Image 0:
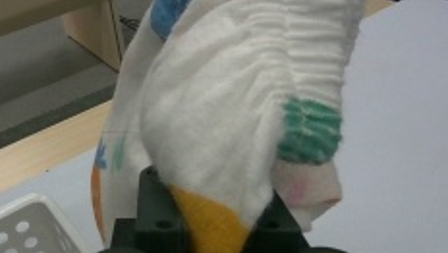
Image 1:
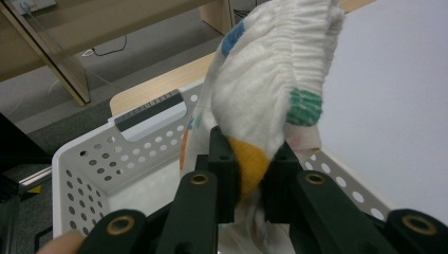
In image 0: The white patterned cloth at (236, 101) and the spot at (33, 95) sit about 1984 mm from each other.
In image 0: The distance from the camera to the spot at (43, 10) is 1793 mm.
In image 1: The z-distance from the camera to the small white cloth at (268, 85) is 79 mm.
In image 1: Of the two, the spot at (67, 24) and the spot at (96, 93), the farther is the spot at (96, 93).
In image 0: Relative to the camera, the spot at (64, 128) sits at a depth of 494 mm.
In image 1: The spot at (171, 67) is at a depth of 1821 mm.
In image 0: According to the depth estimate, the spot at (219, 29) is 87 mm from the camera.
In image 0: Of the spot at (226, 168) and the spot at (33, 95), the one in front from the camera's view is the spot at (226, 168).
